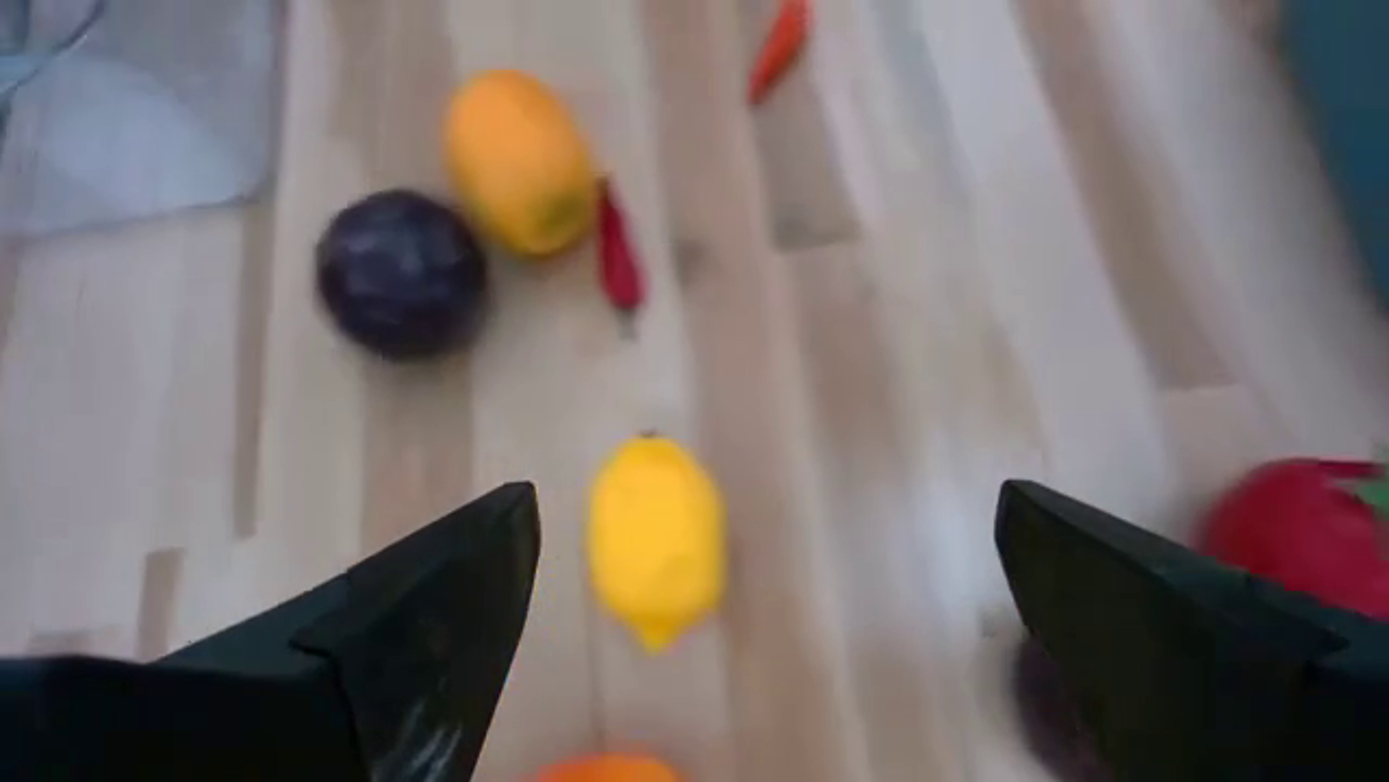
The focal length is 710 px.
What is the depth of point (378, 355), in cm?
26.8
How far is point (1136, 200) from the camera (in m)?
0.291
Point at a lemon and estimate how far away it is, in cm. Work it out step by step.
Location: (658, 565)
Edge pixels: (652, 437), (661, 649)
Size in pixels = sqrt((661 - 652)^2 + (649 - 437)^2) = 212 px
Real size ≈ 7.0 cm
Distance from the camera = focal length * real size / size in pixels = 710 * 7.0 / 212 = 23.4 cm
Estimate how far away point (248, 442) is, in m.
0.288
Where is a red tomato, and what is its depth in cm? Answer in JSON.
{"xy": [1290, 531], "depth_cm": 19.7}
